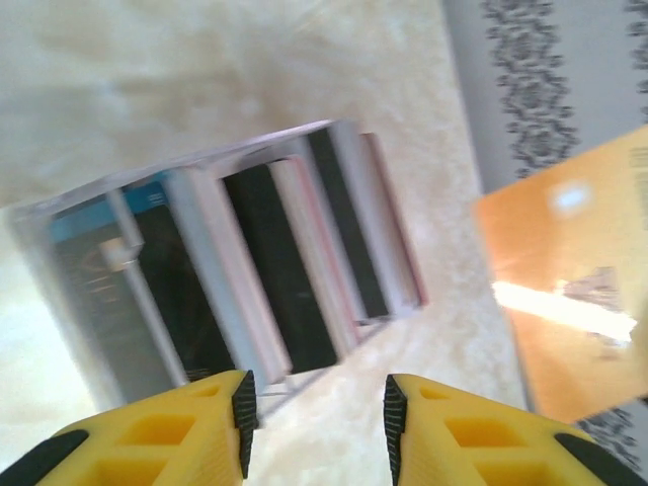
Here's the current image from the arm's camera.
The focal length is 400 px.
What's the camera's distance to the surface at 71,25?
a) 38 millimeters b) 165 millimeters c) 79 millimeters d) 18 millimeters
-> b
Can you measure the surface at 256,459 to the surface at 145,306?
a) 116 millimeters b) 56 millimeters
-> a
Which is farther out, the surface at 145,306 or the surface at 231,27?
a) the surface at 145,306 b) the surface at 231,27
-> b
How much distance separates the camera from the surface at 256,459?
a) 205 millimeters b) 379 millimeters
-> a
Please determine how far apart the surface at 231,27 and the surface at 63,235 are.
a) 301 millimeters b) 158 millimeters
-> b
Depth check: is the surface at 350,86 in front of the surface at 63,235 from the camera's point of view?
a) Yes b) No
-> b
How far into the scene is the surface at 488,301, counting from the camera?
a) 476 millimeters b) 261 millimeters c) 143 millimeters d) 78 millimeters
-> a
